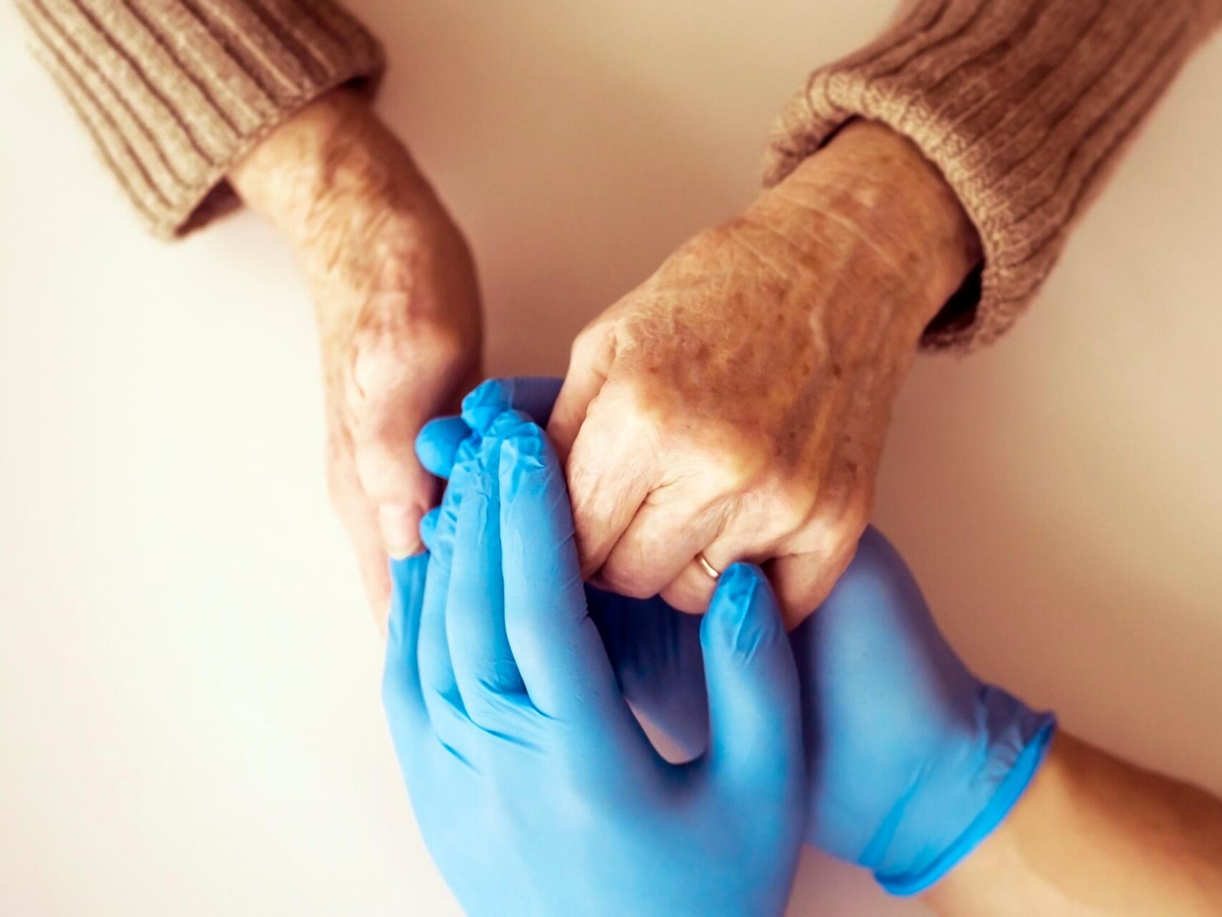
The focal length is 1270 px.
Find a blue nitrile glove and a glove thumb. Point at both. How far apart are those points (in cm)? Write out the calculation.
Blue nitrile glove: at (856, 707), depth ≈ 35.7 cm
Glove thumb: at (752, 683), depth ≈ 33.1 cm
Gap across the image ≈ 3.4 cm
Depth gap = 35.7 − 33.1 = 2.6 cm
Straight-line distance = √(gap across the image² + depth gap²) = √(3.4² + 2.6²) = 4.3 cm
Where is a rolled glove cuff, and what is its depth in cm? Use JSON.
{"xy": [986, 814], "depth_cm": 35.6}
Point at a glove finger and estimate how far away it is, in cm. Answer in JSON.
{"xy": [549, 586], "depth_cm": 32.4}
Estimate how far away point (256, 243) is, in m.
0.437
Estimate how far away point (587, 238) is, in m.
0.434
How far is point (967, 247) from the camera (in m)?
0.375
